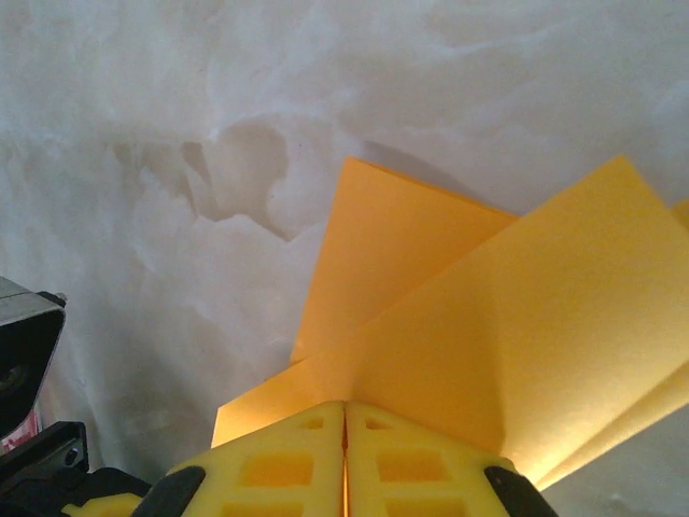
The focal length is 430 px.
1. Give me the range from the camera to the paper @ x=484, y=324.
7.3 cm, roughly.
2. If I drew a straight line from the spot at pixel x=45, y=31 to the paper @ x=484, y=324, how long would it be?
It's about 18.6 cm.
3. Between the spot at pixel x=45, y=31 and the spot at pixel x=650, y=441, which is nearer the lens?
That's the spot at pixel x=650, y=441.
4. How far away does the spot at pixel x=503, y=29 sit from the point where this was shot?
I'd estimate 7.0 cm.
